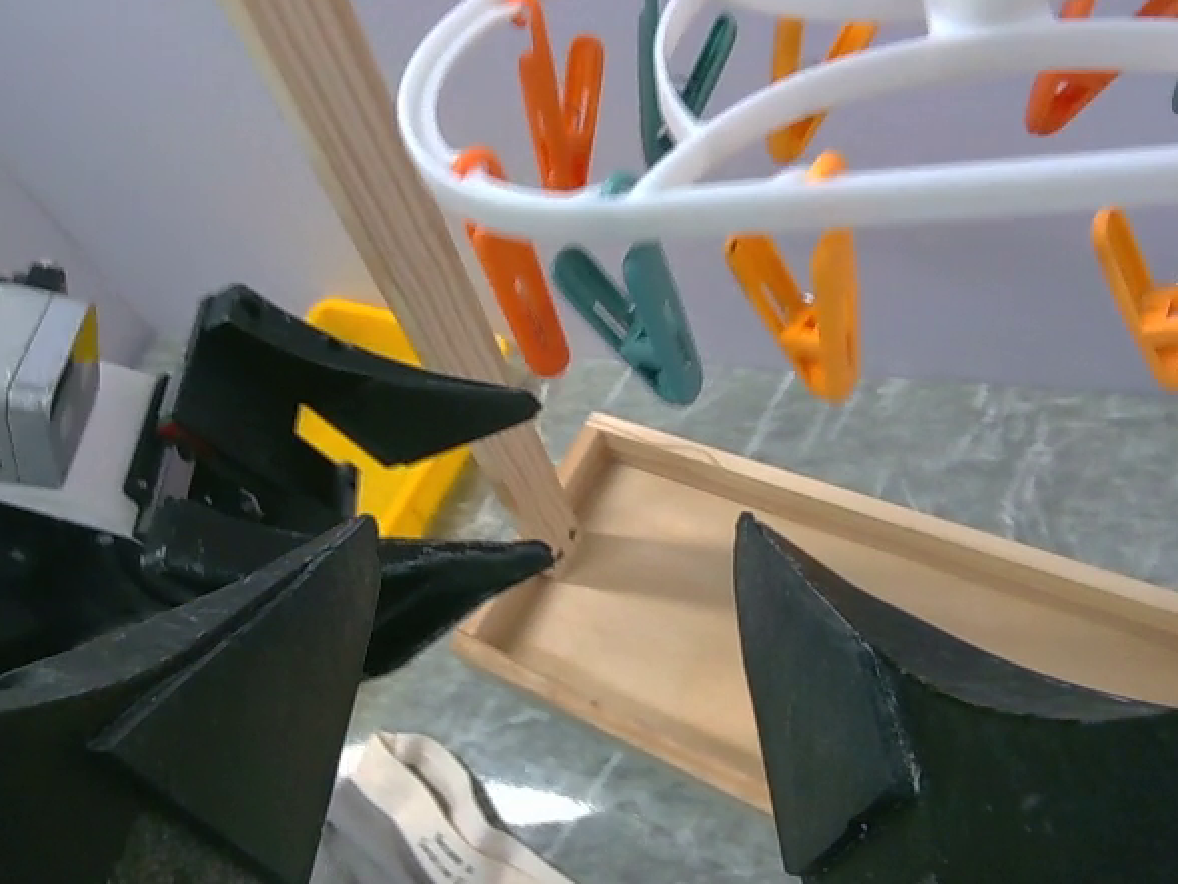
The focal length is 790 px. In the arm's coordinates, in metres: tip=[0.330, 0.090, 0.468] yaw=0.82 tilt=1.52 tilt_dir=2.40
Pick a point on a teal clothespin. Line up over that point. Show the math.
Teal clothespin: pixel (642, 323)
Where the gripper would land: (742, 879)
Offset right in the image ≈ 0.017 m, after correcting for the viewing angle (in raw pixels, the point is left of the landing spot)
Offset up in the image ≈ 0.074 m
Image right, in the arm's axes = (cos(yaw), sin(yaw)) = (cos(0.82), sin(0.82)) = (0.682, 0.731)
Image up, in the arm's axes = (-sin(yaw), cos(yaw)) = (-0.731, 0.682)
Move = offset right × image right + offset up × image up = 0.017 × (0.682, 0.731) + 0.074 × (-0.731, 0.682) = (-0.042, 0.063) m
Goal = tip + move = (0.330, 0.090) + (-0.042, 0.063) = (0.288, 0.153) m
Distance to move = √((-0.042)² + 0.063²) = 0.076 m
Already lined up (within 0.02 m)? 0.076 ≥ 0.02, so no
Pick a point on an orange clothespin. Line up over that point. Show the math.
Orange clothespin: pixel (816, 331)
Where the gripper would land: (742, 879)
Offset right in the image ≈ 0.060 m
Offset up in the image ≈ 0.069 m
Image right, in the arm's axes = (cos(yaw), sin(yaw)) = (cos(0.82), sin(0.82)) = (0.682, 0.731)
Image up, in the arm's axes = (-sin(yaw), cos(yaw)) = (-0.731, 0.682)
Move = offset right × image right + offset up × image up = 0.060 × (0.682, 0.731) + 0.069 × (-0.731, 0.682) = (-0.010, 0.091) m
Goal = tip + move = (0.330, 0.090) + (-0.010, 0.091) = (0.320, 0.181) m
Distance to move = √((-0.010)² + 0.091²) = 0.092 m
Already lined up (within 0.02 m)? 0.092 ≥ 0.02, so no
